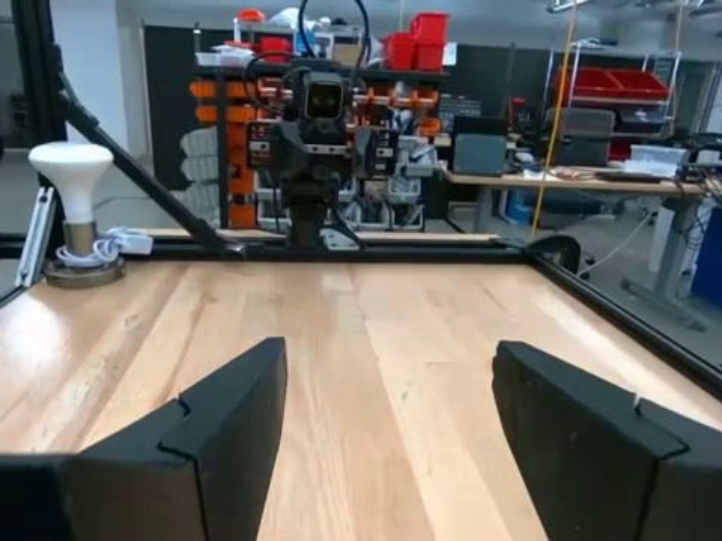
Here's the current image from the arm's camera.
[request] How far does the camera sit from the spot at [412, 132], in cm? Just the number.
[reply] 232.9
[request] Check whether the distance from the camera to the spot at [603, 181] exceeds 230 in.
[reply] Nope.
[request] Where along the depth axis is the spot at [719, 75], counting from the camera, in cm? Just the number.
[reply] 499.4
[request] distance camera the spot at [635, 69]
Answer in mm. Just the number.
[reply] 5032
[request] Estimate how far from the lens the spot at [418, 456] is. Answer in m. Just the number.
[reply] 0.355
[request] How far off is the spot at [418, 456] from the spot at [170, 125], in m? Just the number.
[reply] 4.066
